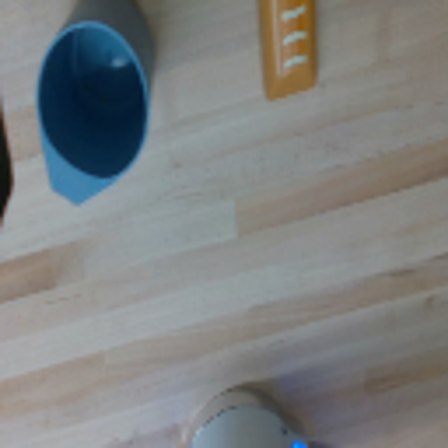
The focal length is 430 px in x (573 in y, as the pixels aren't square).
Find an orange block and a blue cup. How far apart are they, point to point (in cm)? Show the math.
Orange block: pixel (292, 43), depth ≈ 38.0 cm
Blue cup: pixel (92, 106), depth ≈ 40.3 cm
Gap in the image plane ≈ 18.5 cm
Depth gap = 40.3 - 38.0 = 2.3 cm
Distance = √(gap in the image plane² + depth gap²) = √(18.5² + 2.3²) = 18.6 cm
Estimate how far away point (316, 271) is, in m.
0.494
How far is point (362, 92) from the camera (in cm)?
42.8
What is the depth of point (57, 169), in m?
0.327
